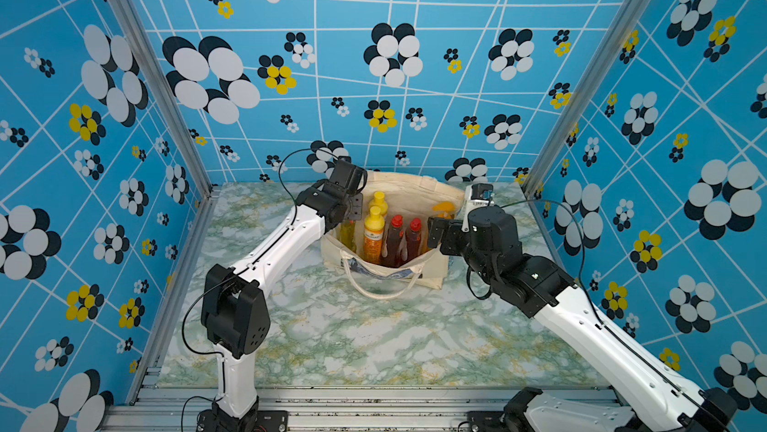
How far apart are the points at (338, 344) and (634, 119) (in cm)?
91.6
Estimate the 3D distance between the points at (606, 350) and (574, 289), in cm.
8.4
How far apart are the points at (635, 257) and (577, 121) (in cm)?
43.0
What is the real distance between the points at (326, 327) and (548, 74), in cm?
93.1
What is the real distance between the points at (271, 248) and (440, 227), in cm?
32.6
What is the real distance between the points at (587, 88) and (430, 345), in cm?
82.2
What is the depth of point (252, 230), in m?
1.118
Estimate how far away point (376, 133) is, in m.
1.098
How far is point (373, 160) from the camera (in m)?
1.188
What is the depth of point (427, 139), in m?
1.120
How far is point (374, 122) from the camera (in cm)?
106.8
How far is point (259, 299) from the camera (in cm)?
47.8
